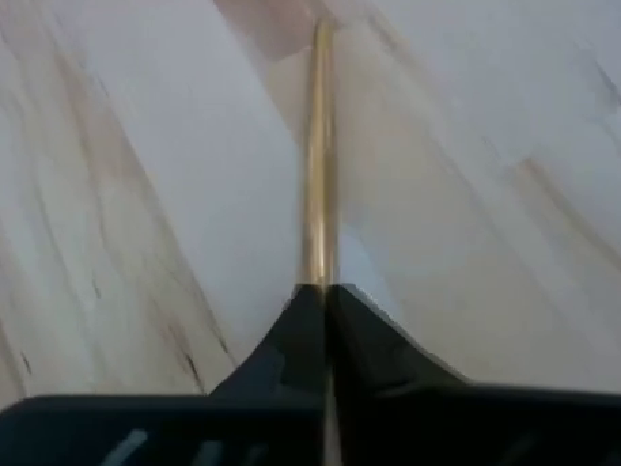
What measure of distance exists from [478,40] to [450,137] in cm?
3.5

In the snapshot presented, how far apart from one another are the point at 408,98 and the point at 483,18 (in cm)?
3.8

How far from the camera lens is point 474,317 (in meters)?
0.123

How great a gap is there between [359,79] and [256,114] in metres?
0.034

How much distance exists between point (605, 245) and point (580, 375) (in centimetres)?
3.7

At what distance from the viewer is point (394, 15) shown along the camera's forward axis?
0.467 ft

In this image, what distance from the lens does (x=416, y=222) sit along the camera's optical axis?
0.127 m

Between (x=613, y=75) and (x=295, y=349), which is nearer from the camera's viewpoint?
(x=295, y=349)

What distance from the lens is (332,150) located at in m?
0.129

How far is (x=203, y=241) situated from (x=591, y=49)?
0.440ft

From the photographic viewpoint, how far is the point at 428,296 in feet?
0.403

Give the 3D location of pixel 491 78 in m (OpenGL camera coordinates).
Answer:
(0.055, 0.048, -0.138)

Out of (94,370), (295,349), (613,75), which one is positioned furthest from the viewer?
(613,75)

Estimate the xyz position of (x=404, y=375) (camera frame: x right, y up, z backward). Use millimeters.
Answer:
(13, -20, -64)

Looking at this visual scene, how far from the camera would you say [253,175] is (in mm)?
128

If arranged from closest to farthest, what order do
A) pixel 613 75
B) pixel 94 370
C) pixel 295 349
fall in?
pixel 295 349
pixel 94 370
pixel 613 75

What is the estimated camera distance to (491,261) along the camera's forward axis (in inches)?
4.95

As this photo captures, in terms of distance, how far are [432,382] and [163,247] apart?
85 millimetres

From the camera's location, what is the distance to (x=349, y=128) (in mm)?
133

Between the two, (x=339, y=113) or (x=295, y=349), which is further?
(x=339, y=113)

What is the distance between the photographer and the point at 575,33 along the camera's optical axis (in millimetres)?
144

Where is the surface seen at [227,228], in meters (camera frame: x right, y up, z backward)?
(-0.024, 0.001, -0.124)
